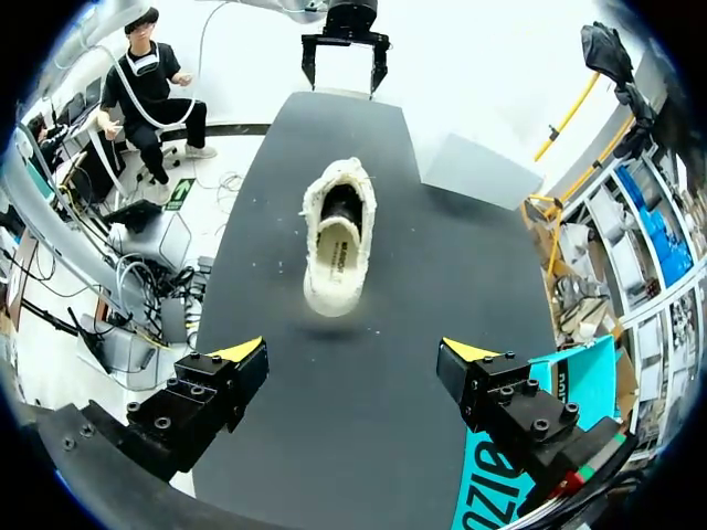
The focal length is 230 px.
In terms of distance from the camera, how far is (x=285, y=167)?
16.49 inches

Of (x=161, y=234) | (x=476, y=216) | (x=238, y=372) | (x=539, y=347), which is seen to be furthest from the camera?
(x=161, y=234)

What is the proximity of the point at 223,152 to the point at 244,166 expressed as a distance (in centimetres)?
28.0

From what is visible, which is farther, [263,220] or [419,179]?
[419,179]

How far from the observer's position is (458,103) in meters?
0.586

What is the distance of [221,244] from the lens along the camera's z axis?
0.322 m

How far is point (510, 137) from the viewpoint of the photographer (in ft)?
1.620

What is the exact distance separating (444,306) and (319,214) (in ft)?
0.774

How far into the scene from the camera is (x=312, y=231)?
0.276 metres

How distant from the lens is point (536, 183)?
0.408 m

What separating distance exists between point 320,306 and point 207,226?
3.869ft

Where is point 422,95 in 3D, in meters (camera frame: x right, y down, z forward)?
(0.176, -0.421, 0.463)

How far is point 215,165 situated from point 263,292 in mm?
1546

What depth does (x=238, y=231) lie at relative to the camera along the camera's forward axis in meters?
0.338

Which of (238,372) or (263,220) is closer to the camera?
(238,372)

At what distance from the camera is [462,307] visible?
35.2 cm

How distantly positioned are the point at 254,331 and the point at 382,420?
206 millimetres

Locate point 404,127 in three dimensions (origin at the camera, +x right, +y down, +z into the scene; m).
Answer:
(0.149, -0.386, 0.581)

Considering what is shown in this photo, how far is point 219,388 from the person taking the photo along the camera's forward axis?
0.061 metres

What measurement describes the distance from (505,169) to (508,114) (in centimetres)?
138.1

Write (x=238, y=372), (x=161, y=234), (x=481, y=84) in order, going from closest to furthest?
(x=238, y=372) < (x=161, y=234) < (x=481, y=84)

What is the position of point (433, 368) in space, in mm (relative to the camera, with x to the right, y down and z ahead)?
(116, 154, 298)

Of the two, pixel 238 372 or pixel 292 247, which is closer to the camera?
pixel 238 372
